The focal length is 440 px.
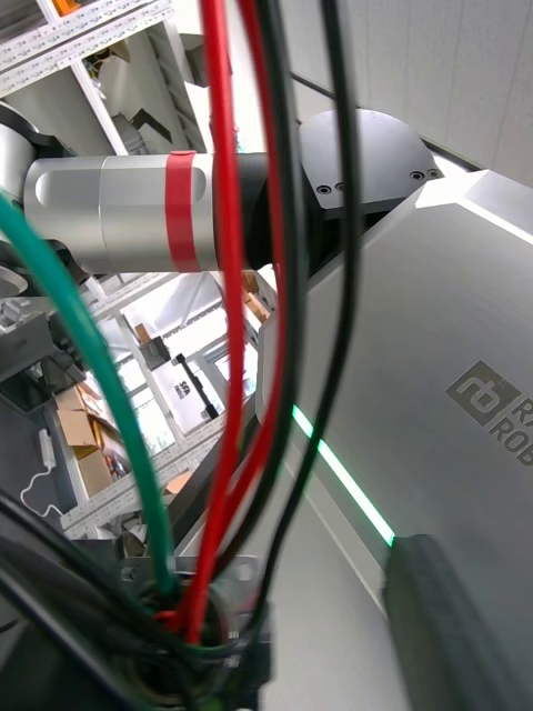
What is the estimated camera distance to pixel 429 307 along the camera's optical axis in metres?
0.164

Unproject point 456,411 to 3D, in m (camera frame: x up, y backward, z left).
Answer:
(-0.019, -0.144, -0.065)

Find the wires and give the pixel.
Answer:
[235,336]

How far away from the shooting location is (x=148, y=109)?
2701mm

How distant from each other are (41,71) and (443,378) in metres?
2.533

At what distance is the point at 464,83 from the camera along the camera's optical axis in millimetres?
2283

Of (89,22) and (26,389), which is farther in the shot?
(26,389)

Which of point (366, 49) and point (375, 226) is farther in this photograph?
point (366, 49)

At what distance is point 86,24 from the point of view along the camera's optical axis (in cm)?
199.0

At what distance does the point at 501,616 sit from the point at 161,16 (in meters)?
2.732

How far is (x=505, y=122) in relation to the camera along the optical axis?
2199 mm

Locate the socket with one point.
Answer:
(211, 654)

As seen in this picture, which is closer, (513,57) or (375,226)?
(375,226)

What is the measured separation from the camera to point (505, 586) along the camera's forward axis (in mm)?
119

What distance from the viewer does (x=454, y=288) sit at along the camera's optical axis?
16.2cm

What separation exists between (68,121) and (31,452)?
1.956m

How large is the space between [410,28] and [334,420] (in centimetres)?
296.8

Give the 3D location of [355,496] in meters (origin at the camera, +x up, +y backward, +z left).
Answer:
(-0.050, -0.152, -0.033)

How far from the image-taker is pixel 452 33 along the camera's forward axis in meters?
2.166
